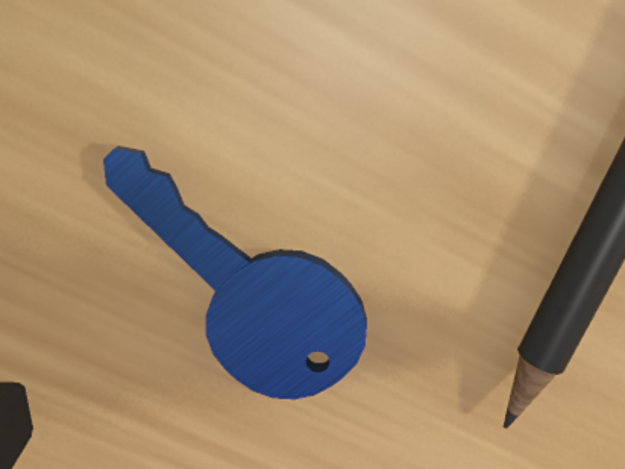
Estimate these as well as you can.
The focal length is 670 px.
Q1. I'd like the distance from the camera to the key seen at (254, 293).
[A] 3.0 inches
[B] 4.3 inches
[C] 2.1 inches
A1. B

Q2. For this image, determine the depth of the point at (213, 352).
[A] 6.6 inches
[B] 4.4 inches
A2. B

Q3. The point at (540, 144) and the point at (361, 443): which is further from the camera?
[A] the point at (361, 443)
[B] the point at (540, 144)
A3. A

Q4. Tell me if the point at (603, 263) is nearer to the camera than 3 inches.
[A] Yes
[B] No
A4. B

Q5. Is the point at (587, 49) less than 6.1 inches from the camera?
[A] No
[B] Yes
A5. B

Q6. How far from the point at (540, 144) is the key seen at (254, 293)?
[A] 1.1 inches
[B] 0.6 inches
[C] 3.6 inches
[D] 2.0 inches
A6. D

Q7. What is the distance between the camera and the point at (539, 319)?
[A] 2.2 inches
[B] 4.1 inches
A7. B

